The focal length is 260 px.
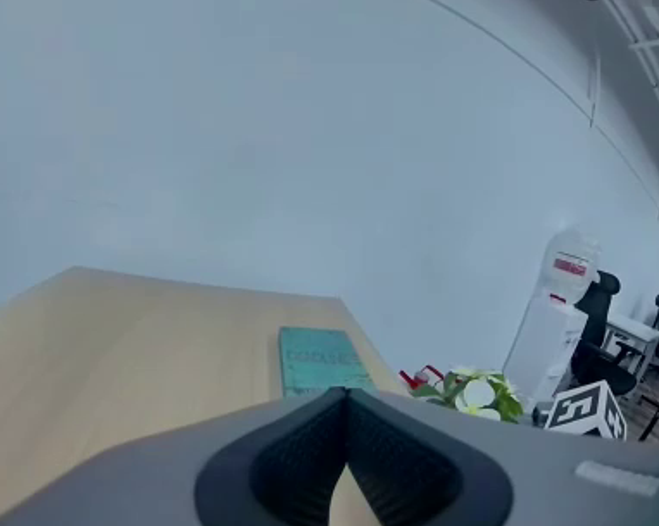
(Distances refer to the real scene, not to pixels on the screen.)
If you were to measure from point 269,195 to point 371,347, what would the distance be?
58.5 cm

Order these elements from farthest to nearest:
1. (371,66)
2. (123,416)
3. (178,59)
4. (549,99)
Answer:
(549,99) → (371,66) → (178,59) → (123,416)

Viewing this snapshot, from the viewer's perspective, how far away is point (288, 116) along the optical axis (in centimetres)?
81.1

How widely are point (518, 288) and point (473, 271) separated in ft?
1.339

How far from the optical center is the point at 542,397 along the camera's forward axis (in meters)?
1.237

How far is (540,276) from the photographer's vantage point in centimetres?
129.7

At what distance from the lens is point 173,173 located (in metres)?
0.775

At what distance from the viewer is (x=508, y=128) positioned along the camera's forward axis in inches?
39.62

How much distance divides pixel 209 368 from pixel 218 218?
0.543 metres

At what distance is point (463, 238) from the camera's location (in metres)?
1.088

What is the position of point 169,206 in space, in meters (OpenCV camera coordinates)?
(-0.536, -0.192, 0.797)

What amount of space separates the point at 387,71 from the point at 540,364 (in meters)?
1.703

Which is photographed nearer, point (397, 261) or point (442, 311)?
point (397, 261)

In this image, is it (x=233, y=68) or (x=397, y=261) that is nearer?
(x=233, y=68)

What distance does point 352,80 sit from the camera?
820 millimetres

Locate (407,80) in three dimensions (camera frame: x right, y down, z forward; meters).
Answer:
(0.294, -0.703, 0.860)

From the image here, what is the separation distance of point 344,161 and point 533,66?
1217mm

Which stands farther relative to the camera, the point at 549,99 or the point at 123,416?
the point at 549,99

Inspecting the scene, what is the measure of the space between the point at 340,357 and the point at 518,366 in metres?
1.481

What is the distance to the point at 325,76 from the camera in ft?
2.621

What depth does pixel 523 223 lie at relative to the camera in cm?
116.0

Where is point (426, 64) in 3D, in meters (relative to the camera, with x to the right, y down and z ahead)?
(0.380, -0.792, 0.857)

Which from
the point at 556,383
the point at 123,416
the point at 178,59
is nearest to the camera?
the point at 123,416
